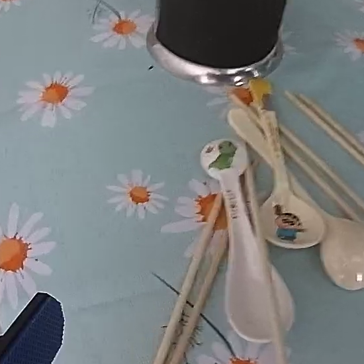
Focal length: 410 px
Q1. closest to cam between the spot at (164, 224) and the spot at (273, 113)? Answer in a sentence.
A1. Comparing how far the spot at (164, 224) and the spot at (273, 113) are from the camera, the nearer is the spot at (164, 224).

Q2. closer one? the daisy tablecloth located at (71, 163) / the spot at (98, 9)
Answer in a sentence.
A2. Looking at the daisy tablecloth located at (71, 163) and the spot at (98, 9), the camera sits closer to the daisy tablecloth located at (71, 163).

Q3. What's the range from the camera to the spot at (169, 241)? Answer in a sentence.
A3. The spot at (169, 241) lies at roughly 25.0 centimetres from the camera.

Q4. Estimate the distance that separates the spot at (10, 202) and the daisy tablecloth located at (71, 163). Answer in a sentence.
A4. The estimated distance from the daisy tablecloth located at (71, 163) to the spot at (10, 202) is 5.0 centimetres.

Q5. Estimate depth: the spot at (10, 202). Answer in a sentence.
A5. From the lens, the spot at (10, 202) is about 26.0 centimetres away.

